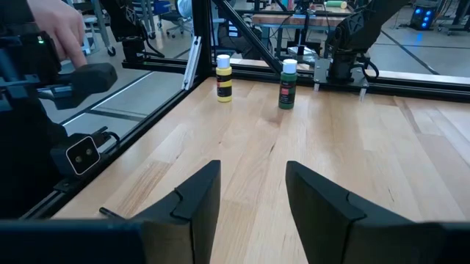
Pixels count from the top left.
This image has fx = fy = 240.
Direction to move the gripper sideways, away from the yellow bottle at (224,69): right.
The displacement taking the yellow bottle at (224,69) to the green bottle at (289,63), expressed in the camera's left/right, up/down and forward/back, is 0.129 m to the right, 0.002 m up and 0.037 m back.
